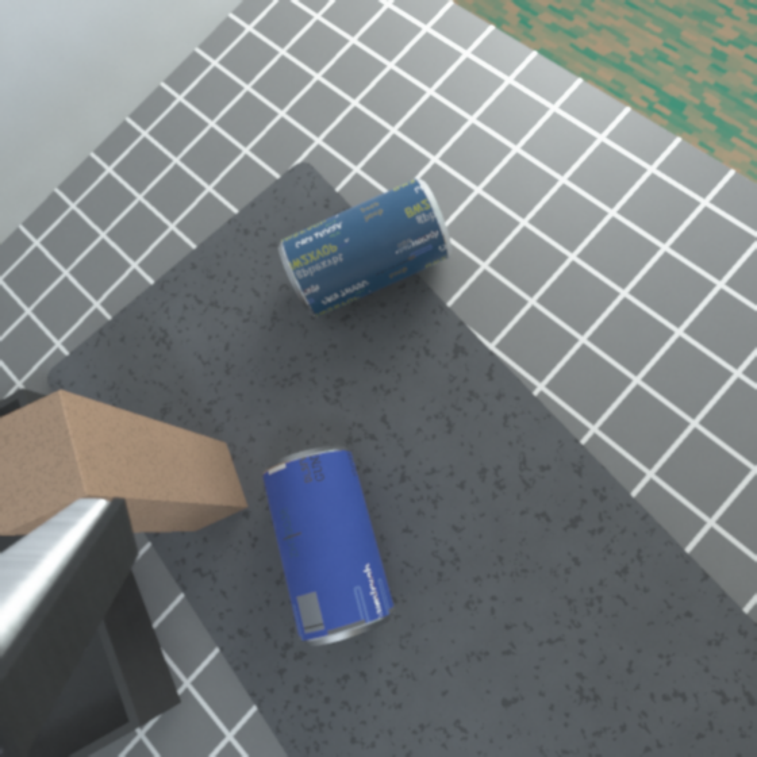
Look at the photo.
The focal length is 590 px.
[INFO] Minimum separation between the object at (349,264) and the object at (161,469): 12.2 cm
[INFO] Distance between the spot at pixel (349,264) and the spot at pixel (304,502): 17.4 cm
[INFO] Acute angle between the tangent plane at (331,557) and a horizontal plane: 15 deg
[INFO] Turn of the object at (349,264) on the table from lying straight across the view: 22 deg
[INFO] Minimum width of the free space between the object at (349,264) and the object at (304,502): 10.6 cm
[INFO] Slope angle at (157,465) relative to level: 90 deg
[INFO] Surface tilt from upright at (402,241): 51 deg
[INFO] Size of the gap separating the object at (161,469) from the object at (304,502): 3.0 cm
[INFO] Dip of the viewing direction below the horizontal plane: 73 deg
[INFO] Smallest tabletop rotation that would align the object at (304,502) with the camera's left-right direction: 74 deg
